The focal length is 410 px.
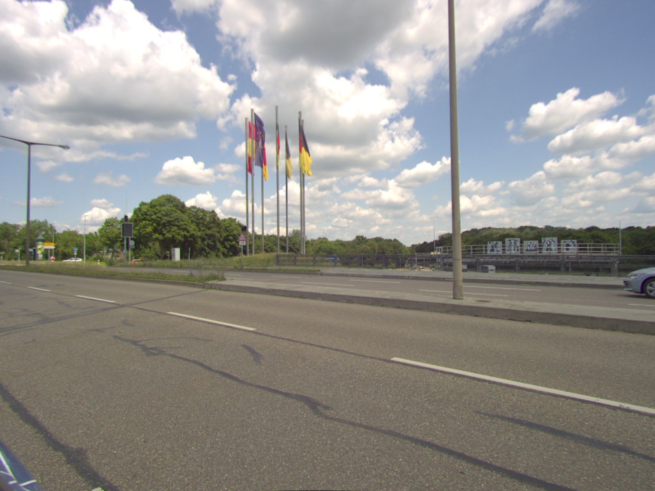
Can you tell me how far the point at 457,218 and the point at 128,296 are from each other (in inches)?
387

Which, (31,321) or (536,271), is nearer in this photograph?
(31,321)

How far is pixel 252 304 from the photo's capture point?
10048mm

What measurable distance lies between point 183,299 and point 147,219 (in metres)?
64.4

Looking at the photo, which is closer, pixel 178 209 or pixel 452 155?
pixel 452 155

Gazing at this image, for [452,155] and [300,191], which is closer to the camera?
[452,155]

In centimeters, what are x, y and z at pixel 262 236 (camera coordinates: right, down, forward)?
(-946, -122, 5884)

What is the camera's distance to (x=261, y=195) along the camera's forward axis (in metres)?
59.1

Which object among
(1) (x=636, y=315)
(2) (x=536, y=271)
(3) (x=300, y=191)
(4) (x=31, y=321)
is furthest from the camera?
(3) (x=300, y=191)

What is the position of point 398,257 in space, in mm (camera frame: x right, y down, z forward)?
(4918, 817, 28490)

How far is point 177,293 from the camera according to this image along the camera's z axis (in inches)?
503

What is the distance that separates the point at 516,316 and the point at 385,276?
16165mm

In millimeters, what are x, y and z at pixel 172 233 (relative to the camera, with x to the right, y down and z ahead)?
(-26623, -2019, 69720)

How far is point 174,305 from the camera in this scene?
9944mm

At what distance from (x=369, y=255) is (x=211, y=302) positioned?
20.6m

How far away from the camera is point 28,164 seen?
32038 millimetres

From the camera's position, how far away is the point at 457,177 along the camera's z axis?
30.1 feet

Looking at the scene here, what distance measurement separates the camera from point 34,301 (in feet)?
38.6

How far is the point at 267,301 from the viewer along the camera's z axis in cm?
1033

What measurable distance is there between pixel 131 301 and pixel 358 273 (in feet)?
56.3

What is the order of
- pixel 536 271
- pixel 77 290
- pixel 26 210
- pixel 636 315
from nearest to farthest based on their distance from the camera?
pixel 636 315 → pixel 77 290 → pixel 536 271 → pixel 26 210

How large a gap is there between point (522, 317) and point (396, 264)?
69.1ft

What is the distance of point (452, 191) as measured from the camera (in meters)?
9.18
